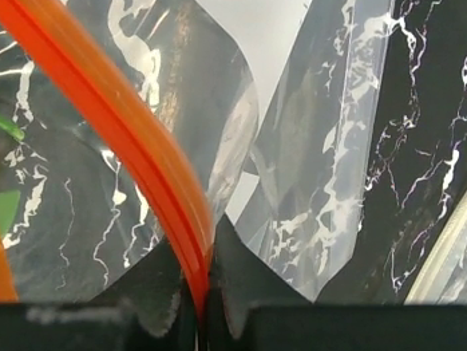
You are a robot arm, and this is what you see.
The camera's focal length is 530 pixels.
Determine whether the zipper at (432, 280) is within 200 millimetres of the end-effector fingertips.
No.
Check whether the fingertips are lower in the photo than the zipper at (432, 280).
No.
